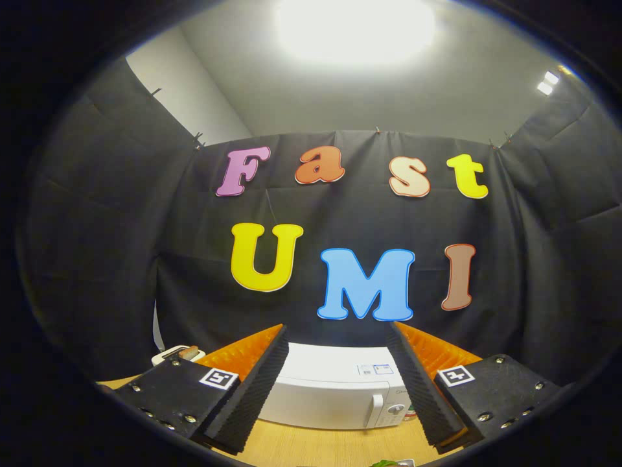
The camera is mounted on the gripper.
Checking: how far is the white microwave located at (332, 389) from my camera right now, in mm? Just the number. 334
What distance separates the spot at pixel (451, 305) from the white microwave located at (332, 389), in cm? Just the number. 55.9
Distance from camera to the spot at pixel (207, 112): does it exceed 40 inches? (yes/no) yes
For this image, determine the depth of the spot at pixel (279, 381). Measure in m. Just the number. 0.360
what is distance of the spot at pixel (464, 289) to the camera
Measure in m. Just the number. 0.619
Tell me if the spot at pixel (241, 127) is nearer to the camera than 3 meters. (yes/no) yes
